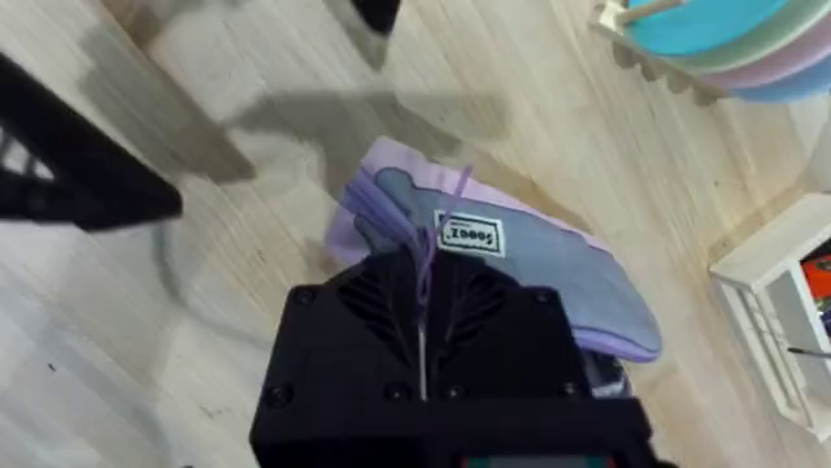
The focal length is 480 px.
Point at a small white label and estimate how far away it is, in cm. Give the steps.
Pixel: (471, 234)
Edges: (443, 229), (504, 239)
Apparent span = √((504 − 443)² + (239 − 229)²) = 62 px
Actual span ≈ 2.8 cm
Distance from the camera = focal length × actual span / apparent span = 480 × 2.8 / 62 = 21.7 cm
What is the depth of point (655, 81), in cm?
34.5
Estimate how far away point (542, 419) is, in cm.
11.1
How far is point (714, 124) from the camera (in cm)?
36.5
